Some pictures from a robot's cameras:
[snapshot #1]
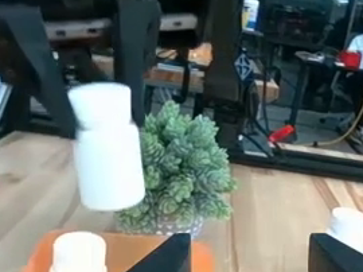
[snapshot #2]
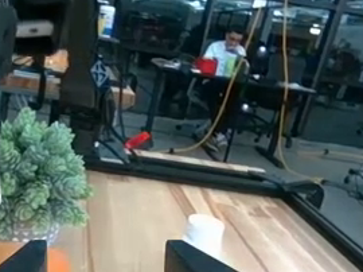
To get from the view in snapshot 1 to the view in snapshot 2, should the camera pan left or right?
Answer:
right
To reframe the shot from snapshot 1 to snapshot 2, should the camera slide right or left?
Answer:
right
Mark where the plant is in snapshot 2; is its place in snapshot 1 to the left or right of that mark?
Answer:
right
